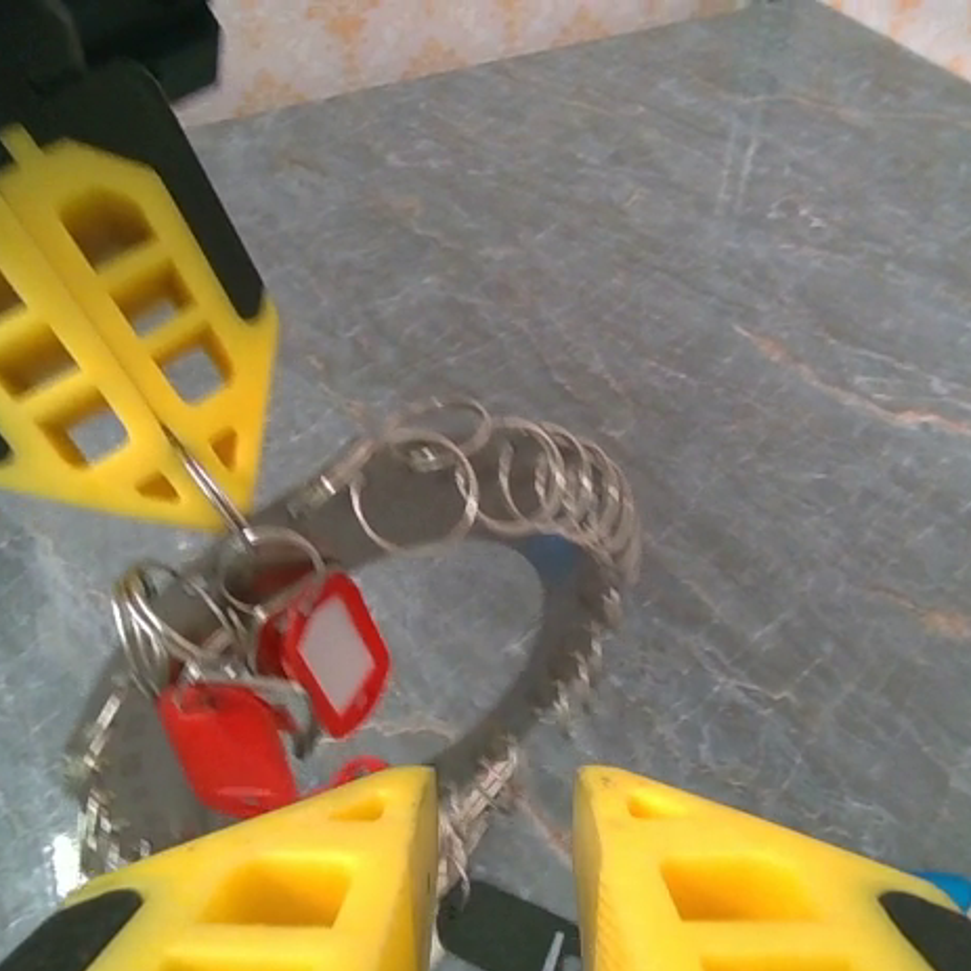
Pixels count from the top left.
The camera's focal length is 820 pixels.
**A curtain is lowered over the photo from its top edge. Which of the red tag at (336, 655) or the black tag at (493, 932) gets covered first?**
the red tag

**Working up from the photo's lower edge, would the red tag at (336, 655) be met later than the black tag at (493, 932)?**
yes

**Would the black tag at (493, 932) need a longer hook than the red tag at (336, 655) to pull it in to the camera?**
yes

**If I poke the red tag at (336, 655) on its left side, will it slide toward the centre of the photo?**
yes

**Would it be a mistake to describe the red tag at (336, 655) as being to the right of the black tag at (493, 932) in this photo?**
yes

